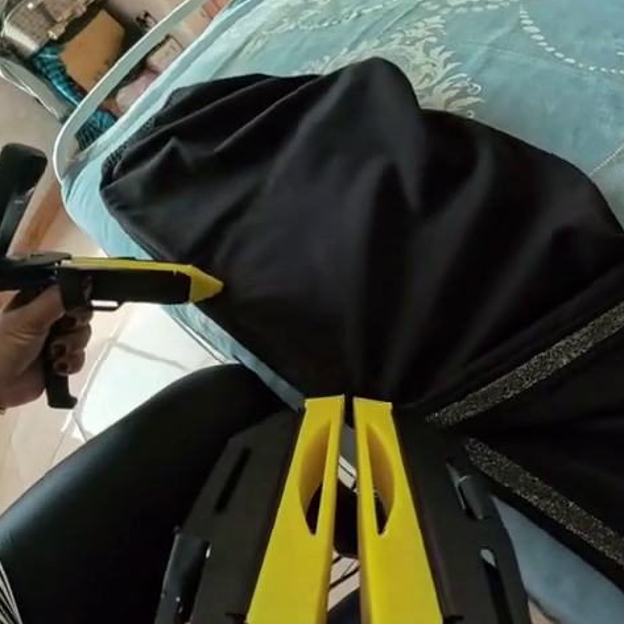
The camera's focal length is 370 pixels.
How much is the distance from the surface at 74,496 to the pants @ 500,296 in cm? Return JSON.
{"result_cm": 30.2}
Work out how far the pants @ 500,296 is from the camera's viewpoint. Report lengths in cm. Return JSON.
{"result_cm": 18.2}
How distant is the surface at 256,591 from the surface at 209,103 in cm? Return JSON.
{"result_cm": 47.0}
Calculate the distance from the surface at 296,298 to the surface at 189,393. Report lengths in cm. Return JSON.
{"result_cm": 10.8}
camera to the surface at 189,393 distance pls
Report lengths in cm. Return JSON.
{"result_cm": 26.6}
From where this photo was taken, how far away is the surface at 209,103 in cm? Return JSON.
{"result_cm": 40.3}
